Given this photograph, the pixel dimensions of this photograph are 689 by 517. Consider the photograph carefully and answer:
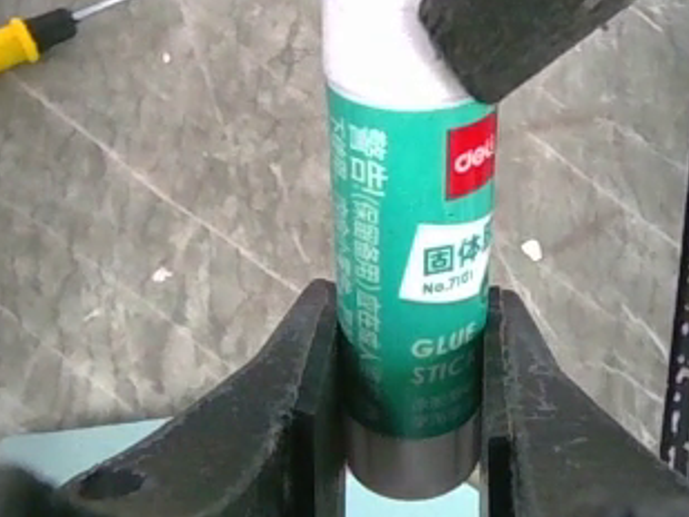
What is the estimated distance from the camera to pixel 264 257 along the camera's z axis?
0.410m

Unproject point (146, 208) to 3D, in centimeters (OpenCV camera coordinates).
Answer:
(-8.0, -2.1, 40.8)

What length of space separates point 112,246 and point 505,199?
0.171 meters

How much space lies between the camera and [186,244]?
406mm

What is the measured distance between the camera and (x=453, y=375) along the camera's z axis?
0.342 ft

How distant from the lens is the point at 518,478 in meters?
0.078

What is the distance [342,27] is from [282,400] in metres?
0.038

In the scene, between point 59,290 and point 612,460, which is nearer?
point 612,460

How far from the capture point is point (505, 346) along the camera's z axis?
112mm

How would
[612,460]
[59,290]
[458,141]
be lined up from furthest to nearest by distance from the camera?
[59,290]
[458,141]
[612,460]

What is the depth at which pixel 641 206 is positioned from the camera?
1.466 ft

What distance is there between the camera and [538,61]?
0.091 meters

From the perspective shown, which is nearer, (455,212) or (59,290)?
(455,212)

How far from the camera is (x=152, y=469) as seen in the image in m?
0.082

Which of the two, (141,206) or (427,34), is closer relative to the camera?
(427,34)

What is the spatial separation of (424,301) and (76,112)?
33.1 cm

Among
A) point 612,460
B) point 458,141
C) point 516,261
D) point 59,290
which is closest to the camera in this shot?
point 612,460

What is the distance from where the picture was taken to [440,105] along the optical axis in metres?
0.099

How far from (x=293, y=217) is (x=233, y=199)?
26 millimetres

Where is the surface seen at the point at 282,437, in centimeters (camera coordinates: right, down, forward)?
(-0.5, 1.6, 9.0)

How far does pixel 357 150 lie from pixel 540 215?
13.50 inches

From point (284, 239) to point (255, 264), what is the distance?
0.053 ft

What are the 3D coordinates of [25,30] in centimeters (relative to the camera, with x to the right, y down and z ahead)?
(-12.8, -9.3, 40.3)
